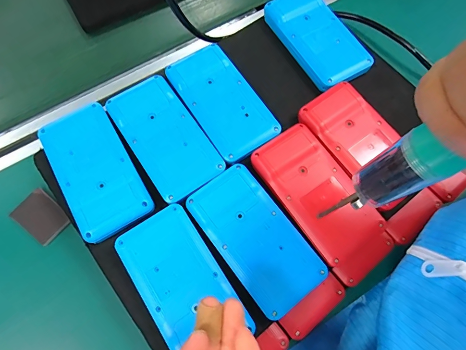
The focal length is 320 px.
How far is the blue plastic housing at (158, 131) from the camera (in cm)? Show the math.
Edges: (133, 86), (198, 188)
True span ~ 10.9 cm
Apparent span = sqrt((198 - 133)**2 + (188 - 86)**2) = 121 px
Depth = focal length * true span / apparent span = 320 * 10.9 / 121 = 28.8 cm
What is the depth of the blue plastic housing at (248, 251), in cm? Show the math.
Edges: (207, 183), (300, 300)
True span ~ 12.2 cm
Apparent span = sqrt((300 - 207)**2 + (300 - 183)**2) = 149 px
Depth = focal length * true span / apparent span = 320 * 12.2 / 149 = 26.2 cm
